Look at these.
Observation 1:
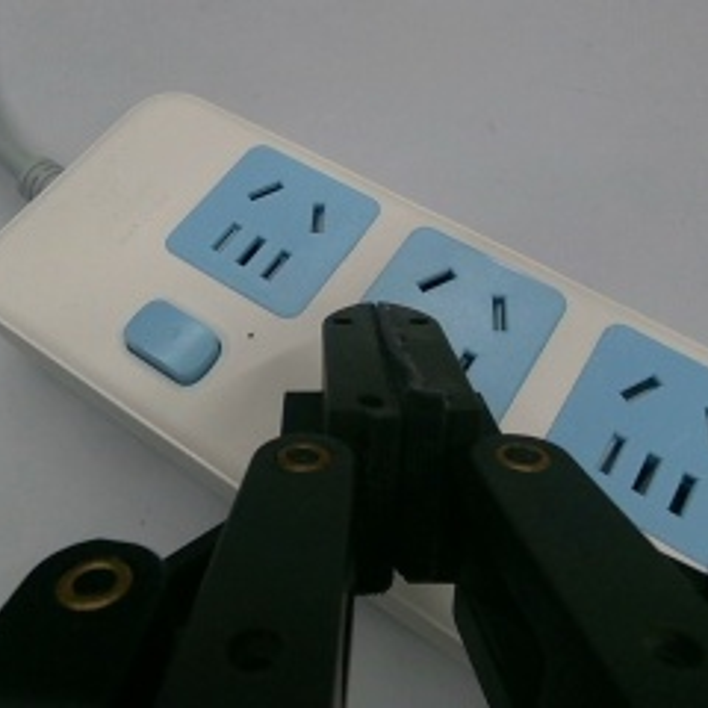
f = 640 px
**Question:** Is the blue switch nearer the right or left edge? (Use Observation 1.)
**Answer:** Left.

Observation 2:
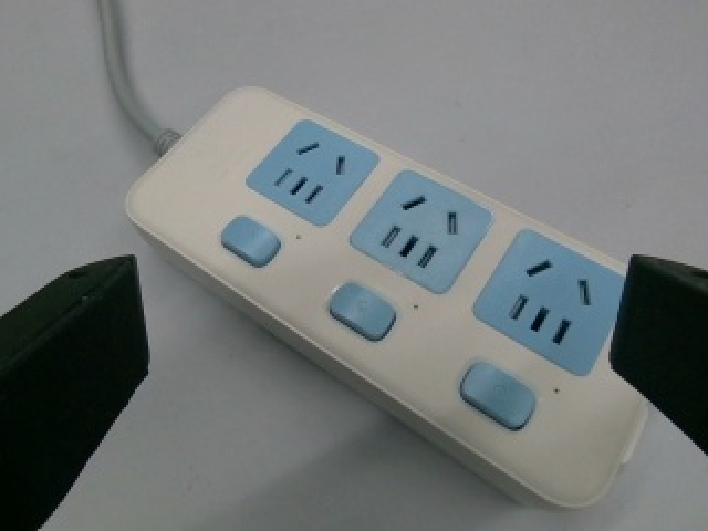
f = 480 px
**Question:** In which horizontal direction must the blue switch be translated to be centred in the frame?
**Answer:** Left.

